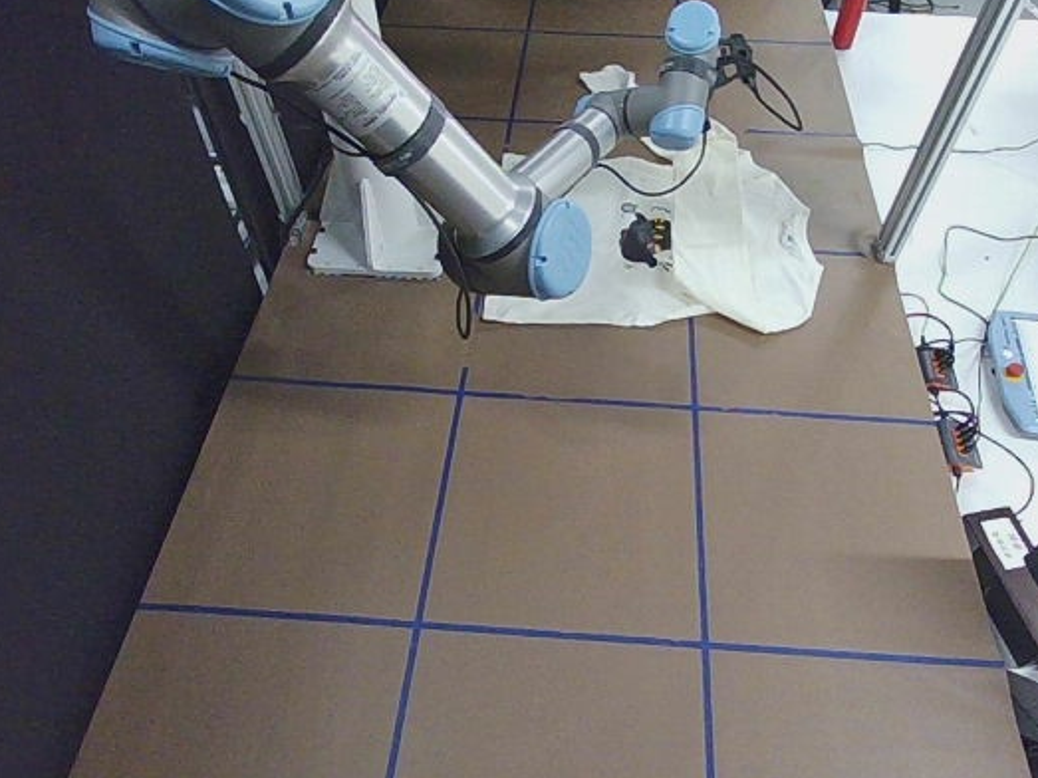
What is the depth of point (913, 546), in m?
1.090
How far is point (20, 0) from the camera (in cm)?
78.3
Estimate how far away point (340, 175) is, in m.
1.361
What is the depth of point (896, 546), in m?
1.092
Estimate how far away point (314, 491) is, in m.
1.147
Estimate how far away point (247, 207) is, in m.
1.378
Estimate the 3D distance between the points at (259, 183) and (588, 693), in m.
1.080
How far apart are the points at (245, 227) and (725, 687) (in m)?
1.164
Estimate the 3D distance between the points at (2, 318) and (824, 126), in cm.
163.1
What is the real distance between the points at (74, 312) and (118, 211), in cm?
16.3
